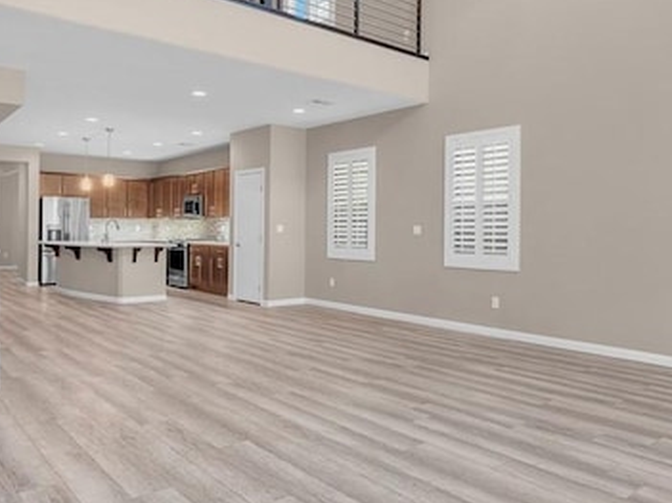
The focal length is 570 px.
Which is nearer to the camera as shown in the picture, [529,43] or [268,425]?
[268,425]

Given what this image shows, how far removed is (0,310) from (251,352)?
4.06 meters

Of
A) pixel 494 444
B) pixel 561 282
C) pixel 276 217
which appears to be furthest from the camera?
pixel 276 217

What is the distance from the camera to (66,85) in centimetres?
582

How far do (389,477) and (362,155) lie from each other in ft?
18.2

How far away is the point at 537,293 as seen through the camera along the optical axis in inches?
229

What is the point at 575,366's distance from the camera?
4.89 metres

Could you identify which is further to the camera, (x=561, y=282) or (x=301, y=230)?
(x=301, y=230)

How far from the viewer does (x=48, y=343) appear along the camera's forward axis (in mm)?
5204

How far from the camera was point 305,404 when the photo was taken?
359 centimetres

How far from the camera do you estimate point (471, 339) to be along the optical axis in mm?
5977

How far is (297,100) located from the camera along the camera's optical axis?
6570 millimetres

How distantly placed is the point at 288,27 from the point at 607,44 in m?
2.93

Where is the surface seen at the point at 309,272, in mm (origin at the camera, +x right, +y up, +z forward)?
(-419, -311, 8552)

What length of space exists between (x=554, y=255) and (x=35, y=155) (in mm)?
9241

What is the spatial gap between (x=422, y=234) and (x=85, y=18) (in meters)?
4.29

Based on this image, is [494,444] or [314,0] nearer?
[494,444]

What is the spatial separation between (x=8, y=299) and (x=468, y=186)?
668 centimetres

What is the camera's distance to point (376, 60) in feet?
20.2

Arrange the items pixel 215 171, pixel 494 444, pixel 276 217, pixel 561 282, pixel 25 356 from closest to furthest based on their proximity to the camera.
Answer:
pixel 494 444 → pixel 25 356 → pixel 561 282 → pixel 276 217 → pixel 215 171

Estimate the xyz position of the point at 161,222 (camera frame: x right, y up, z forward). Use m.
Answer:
(-3.90, 0.65, 12.47)

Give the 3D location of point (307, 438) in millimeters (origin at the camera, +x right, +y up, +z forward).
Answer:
(-157, -981, 3000)

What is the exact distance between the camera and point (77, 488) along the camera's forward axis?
2.35 m
